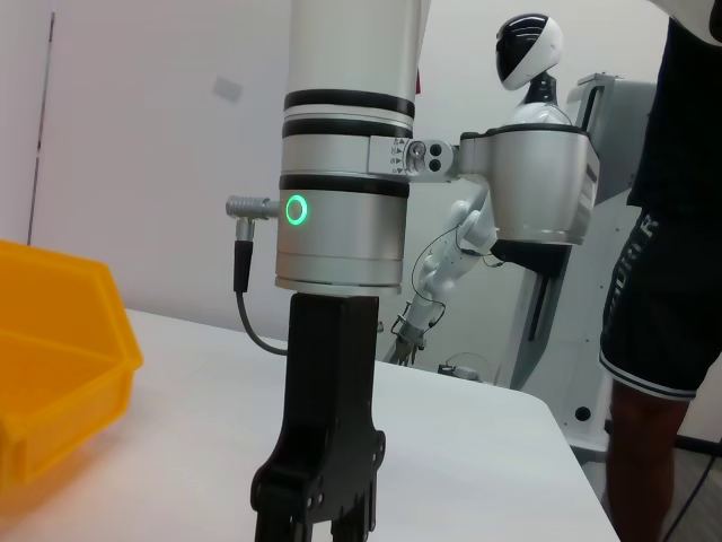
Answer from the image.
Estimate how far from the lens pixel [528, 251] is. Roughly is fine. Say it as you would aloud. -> one hundred ninety-eight centimetres
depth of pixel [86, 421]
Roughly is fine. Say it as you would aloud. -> forty-two centimetres
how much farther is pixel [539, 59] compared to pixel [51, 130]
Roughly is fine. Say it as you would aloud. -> one hundred fifteen centimetres
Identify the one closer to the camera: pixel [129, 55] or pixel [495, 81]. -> pixel [129, 55]
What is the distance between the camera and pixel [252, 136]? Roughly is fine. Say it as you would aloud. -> seventy-eight centimetres
